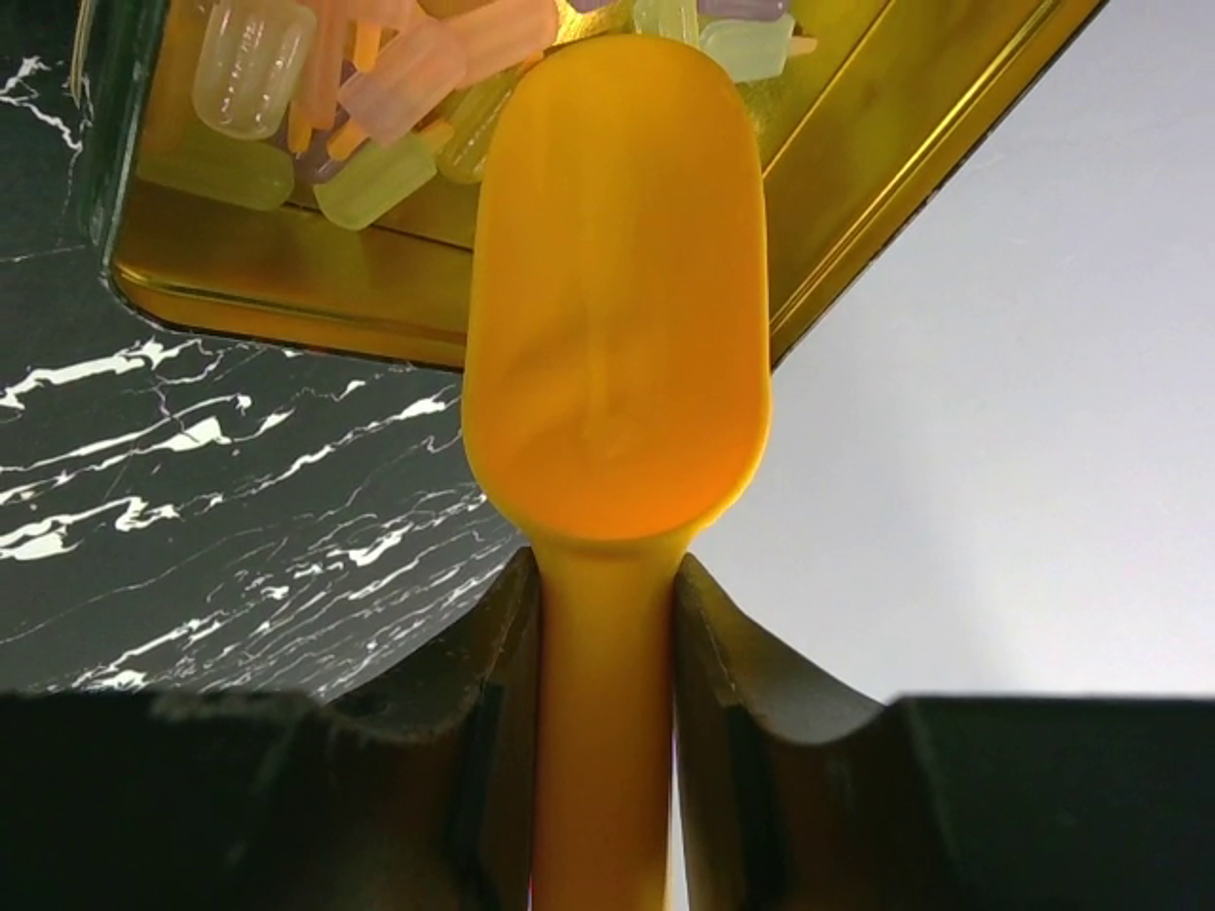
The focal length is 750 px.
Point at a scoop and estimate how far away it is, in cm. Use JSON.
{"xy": [617, 393], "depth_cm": 11.1}
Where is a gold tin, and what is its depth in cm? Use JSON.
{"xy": [866, 122], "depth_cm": 20.5}
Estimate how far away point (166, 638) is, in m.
0.35
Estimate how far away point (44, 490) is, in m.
0.23
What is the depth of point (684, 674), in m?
0.11
